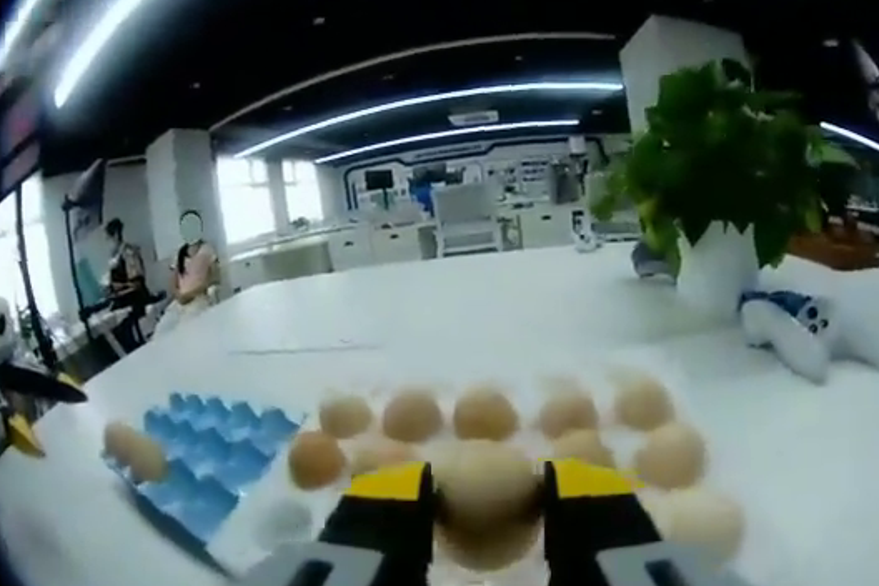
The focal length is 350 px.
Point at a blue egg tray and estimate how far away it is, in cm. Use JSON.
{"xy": [220, 445], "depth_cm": 20.0}
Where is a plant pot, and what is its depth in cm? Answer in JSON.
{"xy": [720, 267], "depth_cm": 37.7}
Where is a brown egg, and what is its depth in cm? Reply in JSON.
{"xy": [486, 417], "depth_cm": 19.9}
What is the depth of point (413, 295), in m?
0.65
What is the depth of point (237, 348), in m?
0.47
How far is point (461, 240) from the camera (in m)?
2.47
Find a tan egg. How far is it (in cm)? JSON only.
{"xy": [315, 458], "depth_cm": 17.0}
